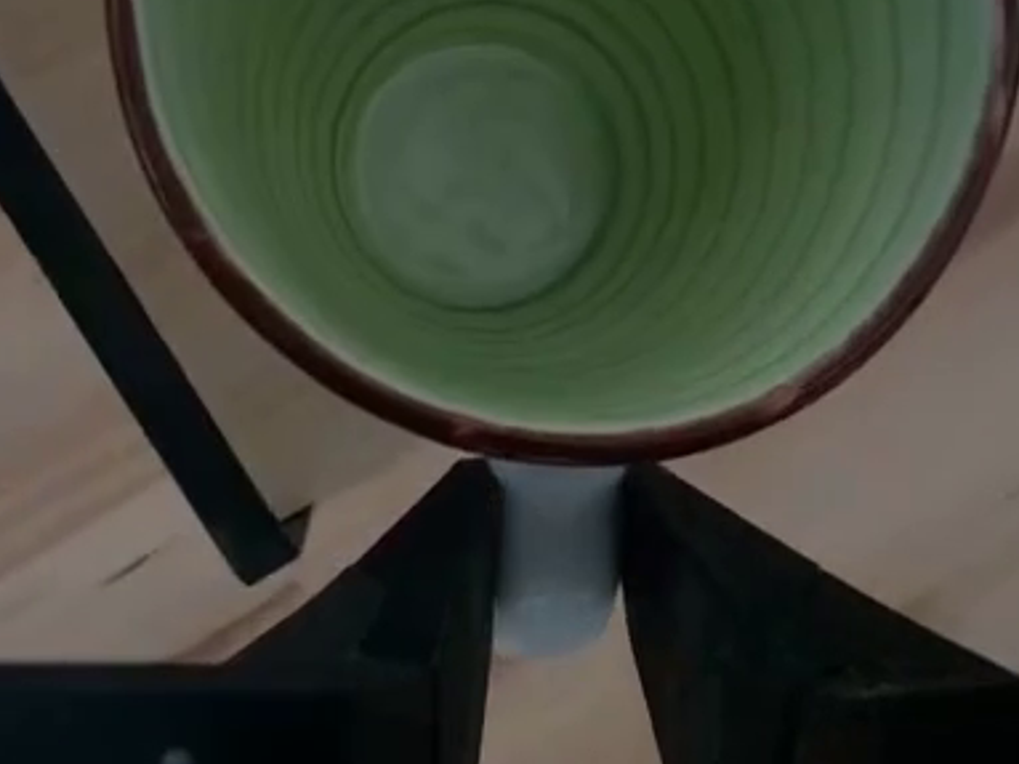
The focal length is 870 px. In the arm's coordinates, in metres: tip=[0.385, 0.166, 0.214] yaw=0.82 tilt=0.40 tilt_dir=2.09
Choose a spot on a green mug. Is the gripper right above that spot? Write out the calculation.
Green mug: pixel (570, 121)
Where the gripper would land: (569, 509)
Gap right in the image ≈ 0.007 m
Gap up in the image ≈ 0.058 m
Image right, in the arm's axes = (cos(yaw), sin(yaw)) = (cos(0.82), sin(0.82)) = (0.682, 0.731)
Image up, in the arm's axes = (-sin(yaw), cos(yaw)) = (-0.731, 0.682)
Move = gap right × image right + gap up × image up = 0.007 × (0.682, 0.731) + 0.058 × (-0.731, 0.682) = (-0.038, 0.045) m
Target = tip + move = (0.385, 0.166) + (-0.038, 0.045) = (0.347, 0.211) m
Distance to move = √((-0.038)² + 0.045²) = 0.059 m
Lined up (within 0.02 m)? 0.059 ≥ 0.02, so no
